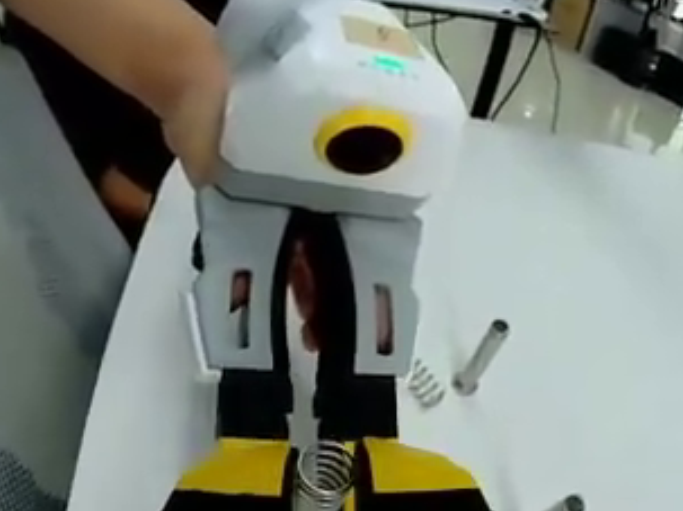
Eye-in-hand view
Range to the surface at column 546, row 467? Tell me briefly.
Close to 244 mm.

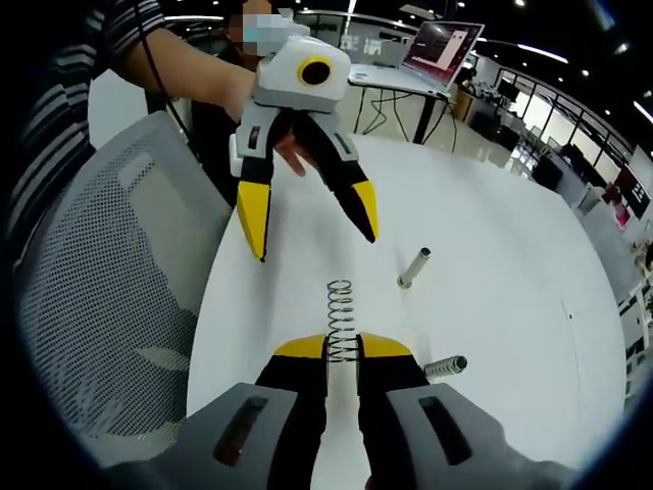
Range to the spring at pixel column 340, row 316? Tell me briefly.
Close to 199 mm.

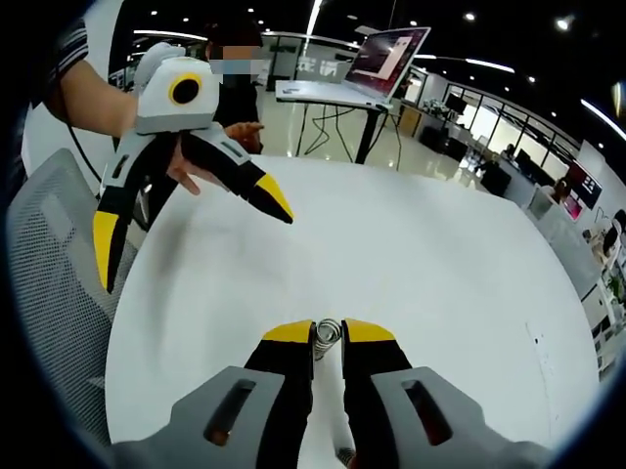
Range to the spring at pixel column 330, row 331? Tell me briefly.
Close to 119 mm.

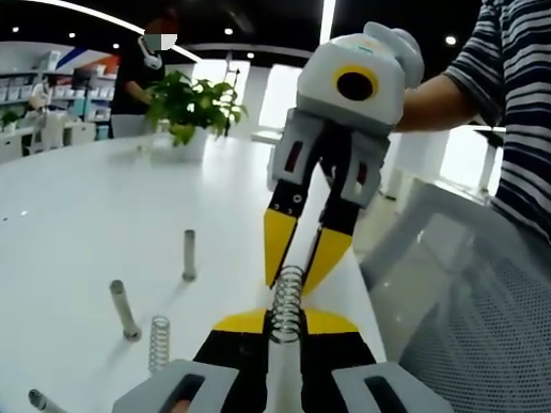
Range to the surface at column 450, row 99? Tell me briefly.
Close to 230 mm.

